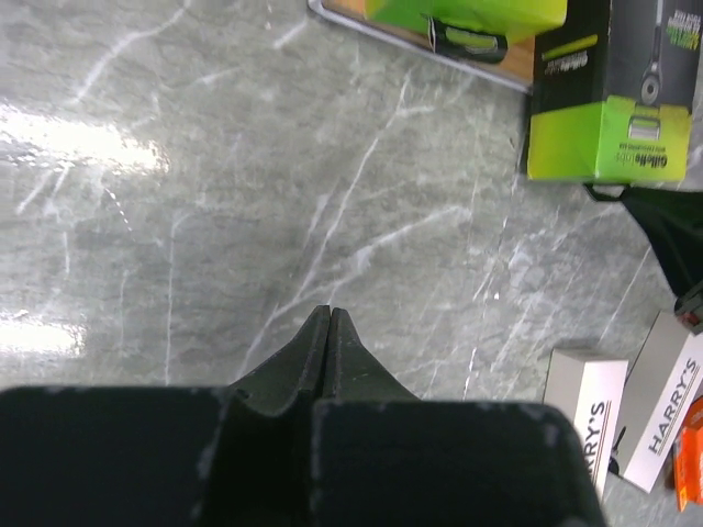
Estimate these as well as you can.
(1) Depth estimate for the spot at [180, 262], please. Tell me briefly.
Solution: The spot at [180, 262] sits 22.7 cm from the camera.
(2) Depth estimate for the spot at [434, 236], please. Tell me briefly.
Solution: The spot at [434, 236] sits 29.6 cm from the camera.
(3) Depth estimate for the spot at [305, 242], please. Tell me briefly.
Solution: The spot at [305, 242] sits 25.6 cm from the camera.
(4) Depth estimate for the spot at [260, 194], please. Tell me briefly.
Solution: The spot at [260, 194] sits 24.0 cm from the camera.
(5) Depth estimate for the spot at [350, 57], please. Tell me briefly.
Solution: The spot at [350, 57] sits 25.2 cm from the camera.
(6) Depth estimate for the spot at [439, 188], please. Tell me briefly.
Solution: The spot at [439, 188] sits 29.2 cm from the camera.
